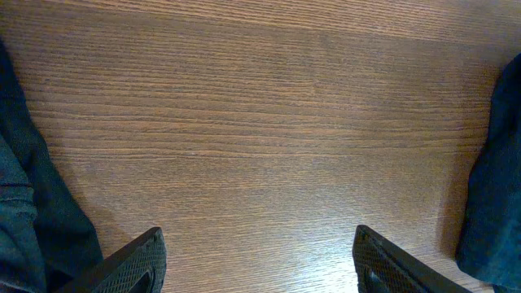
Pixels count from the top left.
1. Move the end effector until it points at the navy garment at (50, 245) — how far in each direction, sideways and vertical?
Left: 5.3 inches, down: 2.3 inches.
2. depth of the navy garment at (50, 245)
Roughly 6.6 inches.
